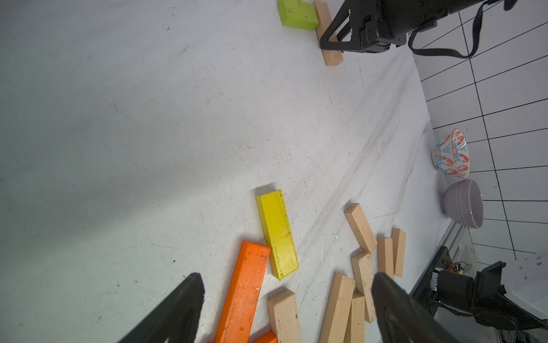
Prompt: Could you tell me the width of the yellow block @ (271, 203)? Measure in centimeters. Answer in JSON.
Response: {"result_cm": 3.1}

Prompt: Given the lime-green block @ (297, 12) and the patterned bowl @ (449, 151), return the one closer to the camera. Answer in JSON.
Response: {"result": "lime-green block"}

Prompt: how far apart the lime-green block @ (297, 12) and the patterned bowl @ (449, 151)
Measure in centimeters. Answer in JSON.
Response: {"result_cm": 44.8}

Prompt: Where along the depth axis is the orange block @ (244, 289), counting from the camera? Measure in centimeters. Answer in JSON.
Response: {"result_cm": 18.8}

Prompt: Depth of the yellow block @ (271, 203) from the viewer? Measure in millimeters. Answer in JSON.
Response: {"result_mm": 215}

